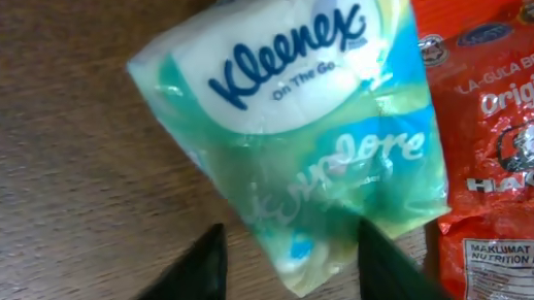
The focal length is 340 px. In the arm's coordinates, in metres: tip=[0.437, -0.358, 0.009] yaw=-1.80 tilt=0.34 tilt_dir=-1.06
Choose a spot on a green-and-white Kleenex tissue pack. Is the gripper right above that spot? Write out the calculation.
Green-and-white Kleenex tissue pack: pixel (294, 90)
Where the gripper would land: (292, 239)
Offset right in the image ~ -0.004 m
Offset up in the image ~ 0.045 m
Image right, in the arm's axes = (cos(yaw), sin(yaw)) = (cos(-1.80), sin(-1.80)) = (-0.227, -0.974)
Image up, in the arm's axes = (-sin(yaw), cos(yaw)) = (0.974, -0.227)
Move = offset right * image right + offset up * image up = -0.004 * (-0.227, -0.974) + 0.045 * (0.974, -0.227) = (0.045, -0.006) m
Goal = tip + move = (0.437, -0.358) + (0.045, -0.006) = (0.482, -0.364) m
Distance to move = sqrt(0.045**2 + (-0.006)**2) = 0.045 m
Lined up (within 0.02 m)? 0.045 >= 0.02, so no
